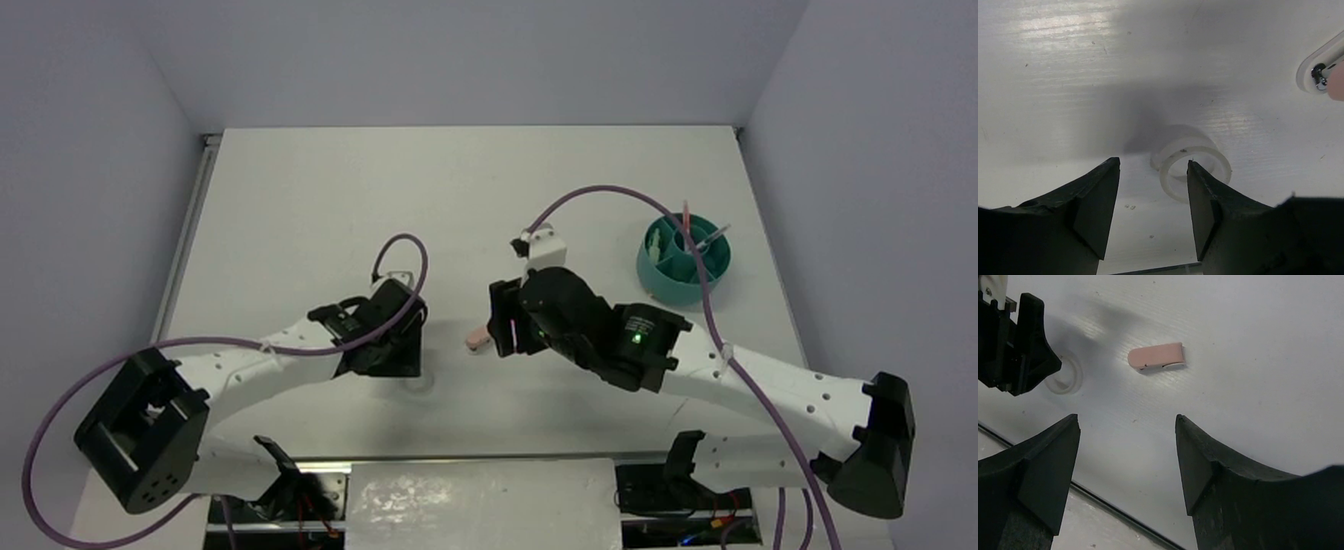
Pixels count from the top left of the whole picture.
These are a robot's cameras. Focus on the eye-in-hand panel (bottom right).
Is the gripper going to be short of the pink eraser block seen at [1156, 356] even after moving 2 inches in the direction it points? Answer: yep
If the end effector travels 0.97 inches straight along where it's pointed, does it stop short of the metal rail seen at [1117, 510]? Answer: nope
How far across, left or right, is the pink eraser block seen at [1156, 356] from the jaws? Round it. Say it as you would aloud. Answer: right one inch
